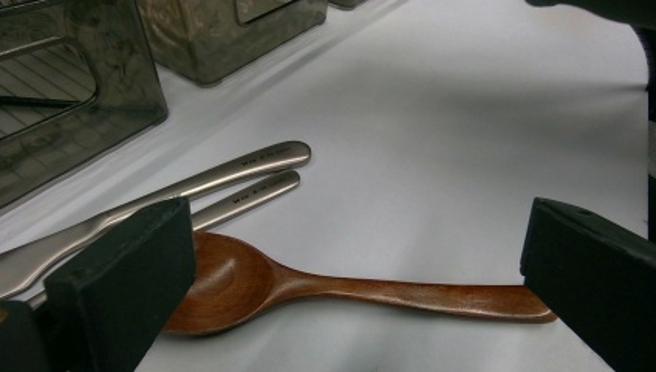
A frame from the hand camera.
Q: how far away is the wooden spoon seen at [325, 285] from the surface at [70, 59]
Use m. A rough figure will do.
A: roughly 0.24 m
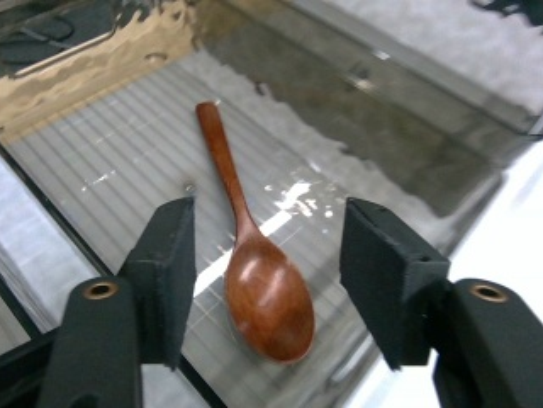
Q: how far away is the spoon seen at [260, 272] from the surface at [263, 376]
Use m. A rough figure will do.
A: roughly 0.05 m
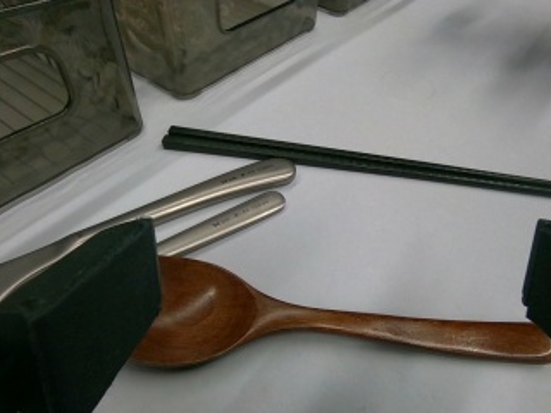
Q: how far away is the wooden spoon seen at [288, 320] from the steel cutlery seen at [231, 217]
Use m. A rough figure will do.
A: roughly 0.06 m
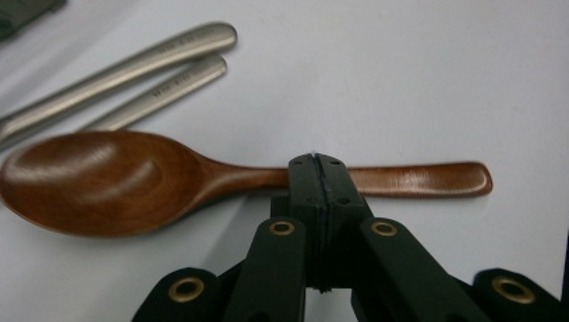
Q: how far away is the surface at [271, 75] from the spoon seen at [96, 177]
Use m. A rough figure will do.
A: roughly 0.09 m
